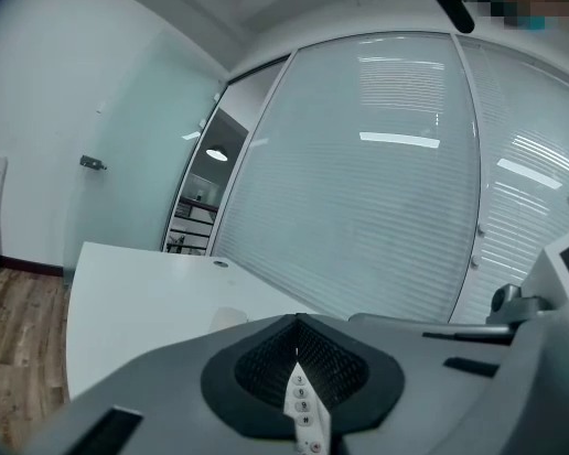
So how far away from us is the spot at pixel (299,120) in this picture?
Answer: 74.1 cm
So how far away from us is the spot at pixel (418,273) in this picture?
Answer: 39.3 cm
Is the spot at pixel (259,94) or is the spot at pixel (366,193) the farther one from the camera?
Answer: the spot at pixel (259,94)
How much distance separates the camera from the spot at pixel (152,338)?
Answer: 19.7 cm
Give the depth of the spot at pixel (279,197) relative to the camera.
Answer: 71.5 cm
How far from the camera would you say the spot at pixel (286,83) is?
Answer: 86.9 cm
